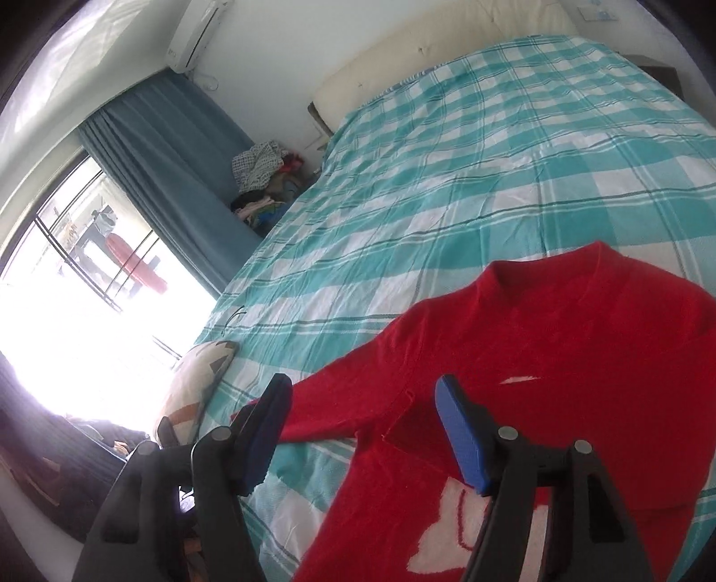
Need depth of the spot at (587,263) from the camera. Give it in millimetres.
200 millimetres

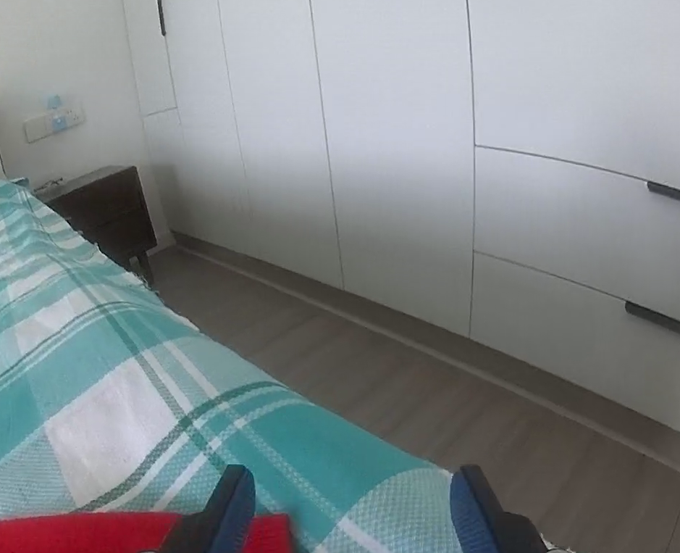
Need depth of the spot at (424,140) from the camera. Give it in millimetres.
835 millimetres

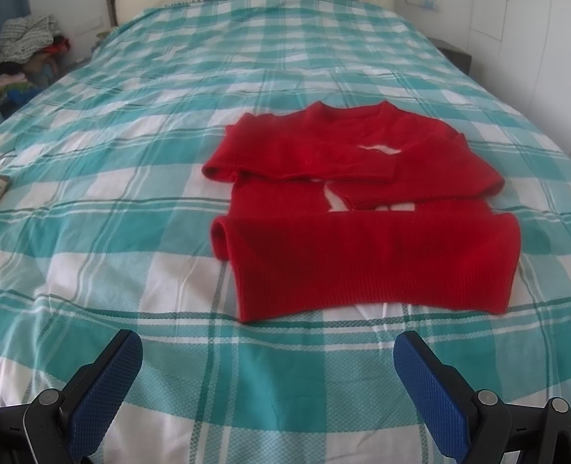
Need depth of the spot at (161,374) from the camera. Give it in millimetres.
208 millimetres

